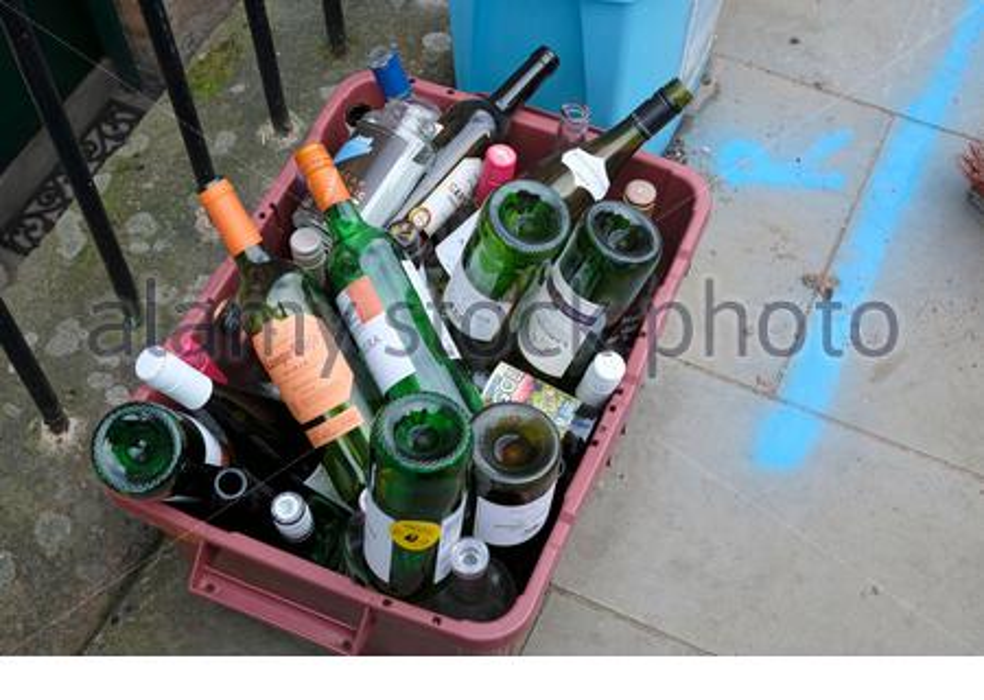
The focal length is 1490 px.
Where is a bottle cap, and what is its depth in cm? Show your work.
Location: (230, 217)
Endpoints: (211, 182), (248, 246)
Span in pixels = sqrt((248 - 211)**2 + (246 - 182)**2) = 74 px
Actual span ~ 5.7 cm
Depth = focal length * actual span / span in pixels = 1490 * 5.7 / 74 = 114.8 cm
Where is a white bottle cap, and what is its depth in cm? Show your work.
Location: (173, 377)
Endpoints: (138, 357), (208, 399)
Span in pixels = sqrt((208 - 138)**2 + (399 - 357)**2) = 82 px
Actual span ~ 6.0 cm
Depth = focal length * actual span / span in pixels = 1490 * 6.0 / 82 = 109.0 cm
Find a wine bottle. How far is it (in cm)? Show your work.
Location: (300, 351)
Endpoints: (217, 180), (361, 486)
Span in pixels = sqrt((361 - 217)**2 + (486 - 180)**2) = 338 px
Actual span ~ 26.4 cm
Depth = focal length * actual span / span in pixels = 1490 * 26.4 / 338 = 116.4 cm
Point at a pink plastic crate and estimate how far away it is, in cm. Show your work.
Location: (335, 593)
Endpoints: (287, 628), (637, 156)
Span in pixels = sqrt((637 - 287)**2 + (628 - 156)**2) = 588 px
Actual span ~ 46.2 cm
Depth = focal length * actual span / span in pixels = 1490 * 46.2 / 588 = 117.1 cm
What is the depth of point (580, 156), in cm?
129.8
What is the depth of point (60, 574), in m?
1.31
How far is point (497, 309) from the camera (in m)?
1.21
